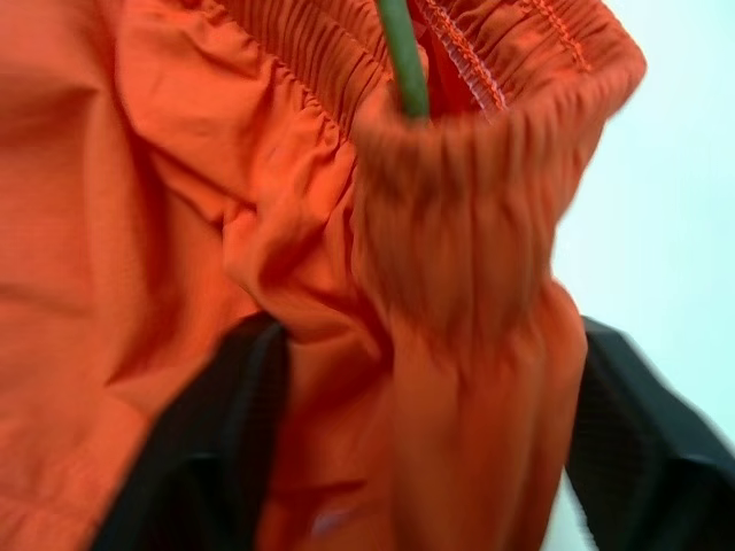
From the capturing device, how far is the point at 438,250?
6.1 centimetres

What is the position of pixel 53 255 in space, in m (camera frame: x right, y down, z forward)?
(-0.063, -0.004, 0.091)

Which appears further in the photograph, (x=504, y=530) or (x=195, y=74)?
(x=195, y=74)

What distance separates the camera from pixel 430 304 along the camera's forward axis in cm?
6.5

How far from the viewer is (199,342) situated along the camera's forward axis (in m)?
0.092

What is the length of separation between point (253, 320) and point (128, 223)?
3.3cm

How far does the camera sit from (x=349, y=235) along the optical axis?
8.5 centimetres

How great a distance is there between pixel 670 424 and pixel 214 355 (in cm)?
7.0

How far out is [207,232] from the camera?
3.80 inches

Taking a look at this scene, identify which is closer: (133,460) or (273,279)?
(133,460)

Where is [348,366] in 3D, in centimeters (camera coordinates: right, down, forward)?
(-0.3, 1.7, 8.4)

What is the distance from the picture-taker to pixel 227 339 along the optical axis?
0.261ft

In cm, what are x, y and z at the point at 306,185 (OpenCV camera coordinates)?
(-1.1, -1.8, 8.8)

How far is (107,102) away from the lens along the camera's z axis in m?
0.093

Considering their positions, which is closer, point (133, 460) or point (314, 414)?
point (133, 460)

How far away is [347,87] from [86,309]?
0.224 ft

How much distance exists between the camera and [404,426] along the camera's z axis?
66 mm

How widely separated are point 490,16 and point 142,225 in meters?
0.076

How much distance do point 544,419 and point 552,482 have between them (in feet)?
0.035

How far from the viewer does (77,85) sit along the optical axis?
0.299ft

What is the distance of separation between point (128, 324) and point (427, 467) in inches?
2.43
